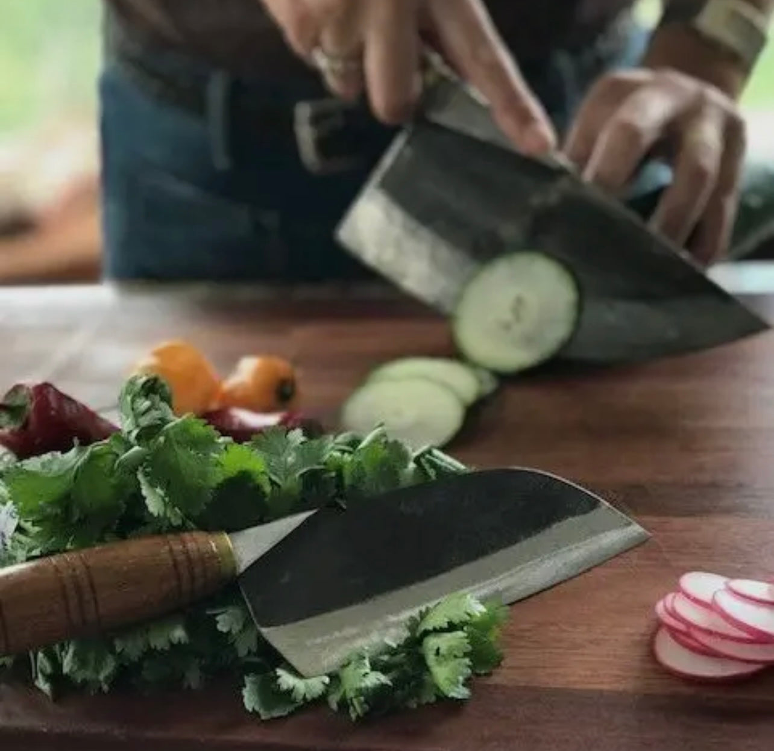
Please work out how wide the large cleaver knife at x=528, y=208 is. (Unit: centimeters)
~8.6 centimeters
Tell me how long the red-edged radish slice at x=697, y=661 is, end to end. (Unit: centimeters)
~3.7 centimeters
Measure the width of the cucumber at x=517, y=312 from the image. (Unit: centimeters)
~5.0 centimeters
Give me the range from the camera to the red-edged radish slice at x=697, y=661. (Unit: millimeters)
~859 millimeters
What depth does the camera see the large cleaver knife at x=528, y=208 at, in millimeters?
~1122 millimeters
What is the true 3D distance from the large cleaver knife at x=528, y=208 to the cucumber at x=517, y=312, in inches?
~1.9 inches
